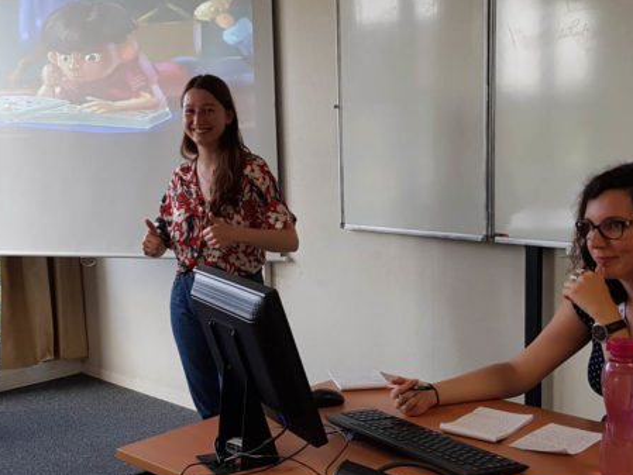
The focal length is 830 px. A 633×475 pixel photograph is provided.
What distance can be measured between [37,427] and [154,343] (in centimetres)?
78

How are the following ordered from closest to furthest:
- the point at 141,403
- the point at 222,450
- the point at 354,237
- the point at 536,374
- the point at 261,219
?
the point at 222,450, the point at 536,374, the point at 261,219, the point at 354,237, the point at 141,403

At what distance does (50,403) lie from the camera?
4576 millimetres

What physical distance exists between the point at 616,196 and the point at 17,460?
3004mm

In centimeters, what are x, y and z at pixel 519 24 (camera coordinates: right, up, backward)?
(69, 72, -284)

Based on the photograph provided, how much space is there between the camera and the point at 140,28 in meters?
4.00

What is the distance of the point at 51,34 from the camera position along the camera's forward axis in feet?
13.7

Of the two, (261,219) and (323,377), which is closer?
(261,219)

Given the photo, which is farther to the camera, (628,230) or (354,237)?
(354,237)

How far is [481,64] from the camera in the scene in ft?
9.73

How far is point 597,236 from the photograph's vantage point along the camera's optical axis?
188 cm

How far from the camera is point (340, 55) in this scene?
3444 mm

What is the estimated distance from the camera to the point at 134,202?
410 cm

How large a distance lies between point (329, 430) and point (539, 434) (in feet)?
1.48

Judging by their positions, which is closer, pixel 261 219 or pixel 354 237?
pixel 261 219

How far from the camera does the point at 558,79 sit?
276cm

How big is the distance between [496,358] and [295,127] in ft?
4.46

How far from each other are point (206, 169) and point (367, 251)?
86cm

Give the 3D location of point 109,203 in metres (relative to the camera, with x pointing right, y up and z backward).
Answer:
(-1.04, 0.17, -4.16)

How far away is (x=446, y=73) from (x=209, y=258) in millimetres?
1099

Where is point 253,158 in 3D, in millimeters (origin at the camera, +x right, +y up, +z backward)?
(-229, 284, -2986)

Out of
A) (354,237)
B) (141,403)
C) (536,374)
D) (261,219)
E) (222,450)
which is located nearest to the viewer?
(222,450)

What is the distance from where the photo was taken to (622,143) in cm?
265
